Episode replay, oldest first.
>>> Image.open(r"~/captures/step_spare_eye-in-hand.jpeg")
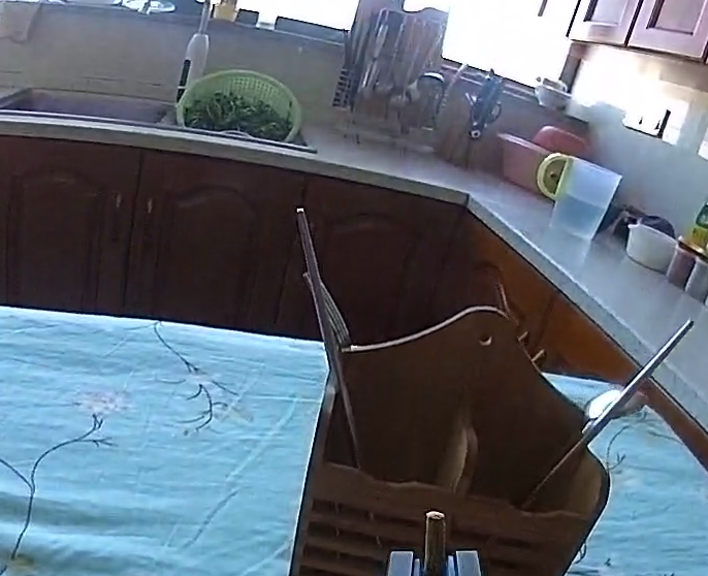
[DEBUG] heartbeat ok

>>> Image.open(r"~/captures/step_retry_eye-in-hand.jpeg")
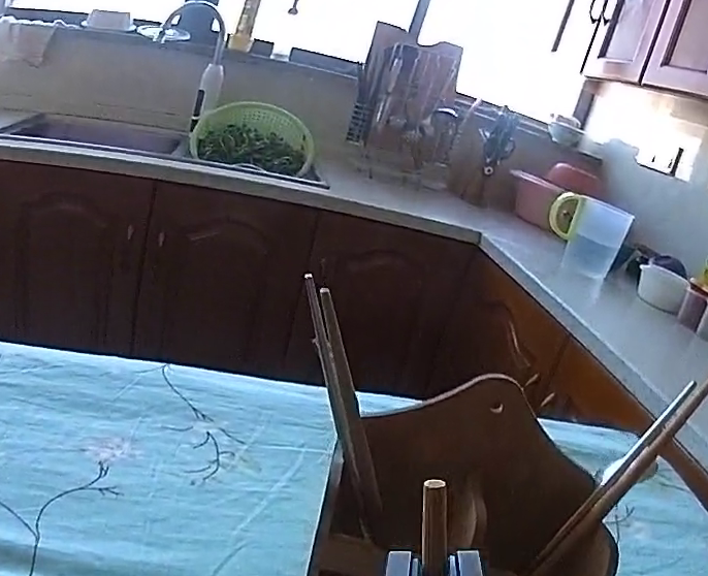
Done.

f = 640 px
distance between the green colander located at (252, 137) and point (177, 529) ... 1260 mm
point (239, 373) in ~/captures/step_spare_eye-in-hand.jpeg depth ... 554 mm
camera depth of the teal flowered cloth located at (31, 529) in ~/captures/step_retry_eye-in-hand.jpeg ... 363 mm
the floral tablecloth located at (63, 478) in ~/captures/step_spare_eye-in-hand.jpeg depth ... 384 mm
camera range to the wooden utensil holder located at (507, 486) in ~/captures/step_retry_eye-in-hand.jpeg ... 313 mm
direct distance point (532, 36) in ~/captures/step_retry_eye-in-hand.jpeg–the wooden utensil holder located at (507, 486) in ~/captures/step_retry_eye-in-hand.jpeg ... 1919 mm
